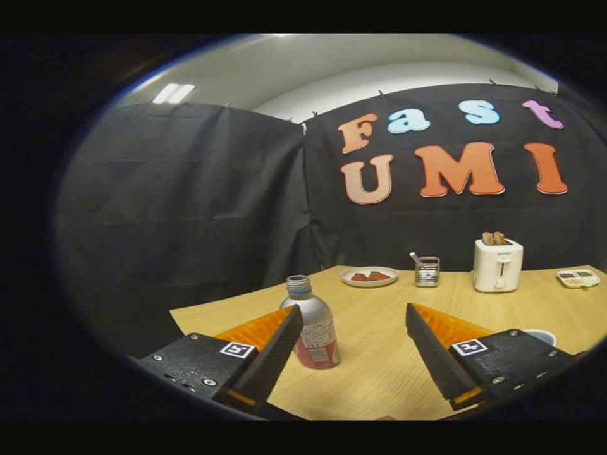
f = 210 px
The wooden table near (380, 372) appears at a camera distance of 22 centimetres.
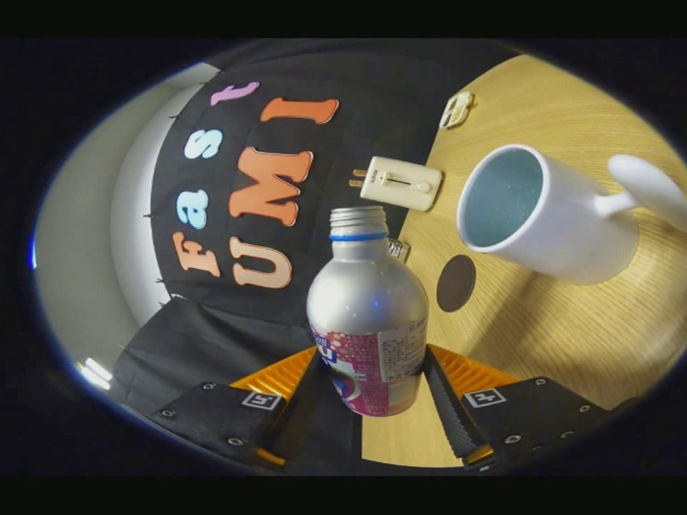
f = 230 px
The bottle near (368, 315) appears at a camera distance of 10 centimetres.
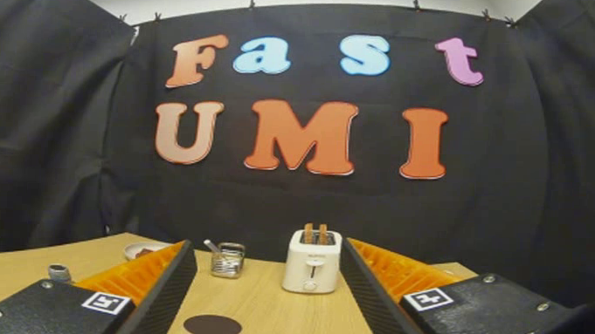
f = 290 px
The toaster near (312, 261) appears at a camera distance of 62 centimetres.
